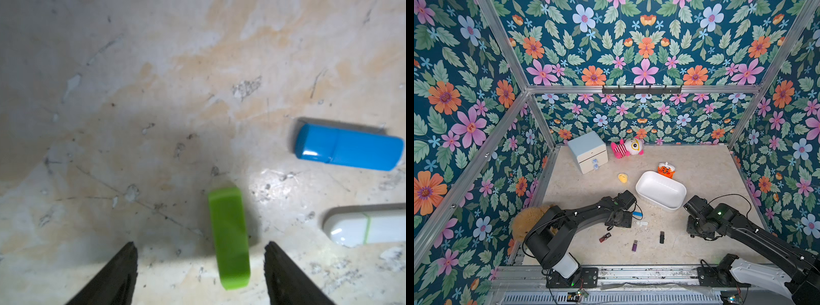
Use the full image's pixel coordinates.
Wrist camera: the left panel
Tell me the distance from the viewpoint to the white drive near x=375, y=228. Measure in inches. Answer: As far as I can tell, the white drive near x=375, y=228 is 3.8 in from the camera.
Give me the longest visible dimension of the blue drive near x=349, y=148. Measure in inches. Answer: From one end to the other, the blue drive near x=349, y=148 is roughly 2.0 in.
